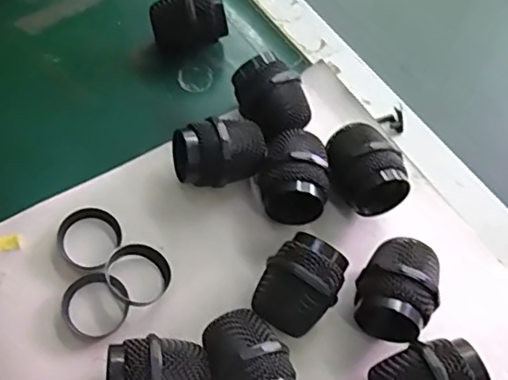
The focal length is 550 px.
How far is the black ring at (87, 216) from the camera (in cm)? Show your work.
Edge pixels: (56, 239), (122, 239)
Actual size ~ 4.6 cm
Size in pixels = 122 - 56 = 66 px
Depth = focal length * actual size / size in pixels = 550 * 4.6 / 66 = 38.3 cm
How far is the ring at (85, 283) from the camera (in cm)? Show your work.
Edge pixels: (95, 272), (95, 340)
Actual size ~ 4.6 cm
Size in pixels = 340 - 272 = 68 px
Depth = focal length * actual size / size in pixels = 550 * 4.6 / 68 = 37.2 cm
